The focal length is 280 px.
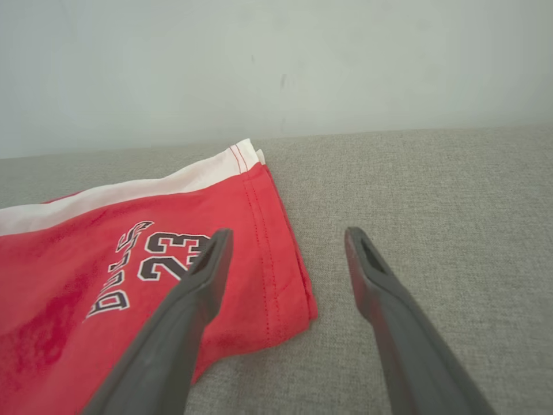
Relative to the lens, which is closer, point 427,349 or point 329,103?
point 427,349

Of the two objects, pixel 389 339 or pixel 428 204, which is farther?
pixel 428 204

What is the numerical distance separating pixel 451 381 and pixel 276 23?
378mm

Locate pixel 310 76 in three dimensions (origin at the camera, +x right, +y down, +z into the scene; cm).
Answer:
(4.4, -16.5, 36.6)

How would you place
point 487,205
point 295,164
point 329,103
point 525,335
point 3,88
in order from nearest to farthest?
point 525,335, point 487,205, point 295,164, point 329,103, point 3,88

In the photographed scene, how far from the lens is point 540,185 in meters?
0.149

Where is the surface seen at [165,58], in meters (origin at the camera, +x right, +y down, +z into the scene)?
(-0.145, -0.195, 0.394)

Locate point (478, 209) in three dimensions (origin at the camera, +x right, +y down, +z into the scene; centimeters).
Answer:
(11.3, 0.1, 14.8)

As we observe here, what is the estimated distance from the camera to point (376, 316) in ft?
0.251

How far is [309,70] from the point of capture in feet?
1.184

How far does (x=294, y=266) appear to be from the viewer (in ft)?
0.461

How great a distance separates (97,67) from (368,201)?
0.443 metres

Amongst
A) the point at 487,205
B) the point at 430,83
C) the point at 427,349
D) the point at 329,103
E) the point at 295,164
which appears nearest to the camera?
the point at 427,349

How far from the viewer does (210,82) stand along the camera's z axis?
402 mm

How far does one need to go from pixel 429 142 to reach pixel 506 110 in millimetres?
223

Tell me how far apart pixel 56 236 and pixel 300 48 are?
1.028 ft

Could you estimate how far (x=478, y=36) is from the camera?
0.959ft

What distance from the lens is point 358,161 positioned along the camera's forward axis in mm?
211

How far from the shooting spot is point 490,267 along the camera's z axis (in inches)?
4.79

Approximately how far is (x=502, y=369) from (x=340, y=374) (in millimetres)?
62

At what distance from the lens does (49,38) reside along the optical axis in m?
0.411

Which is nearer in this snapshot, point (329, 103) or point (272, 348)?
point (272, 348)

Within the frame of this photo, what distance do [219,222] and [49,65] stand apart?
460 mm
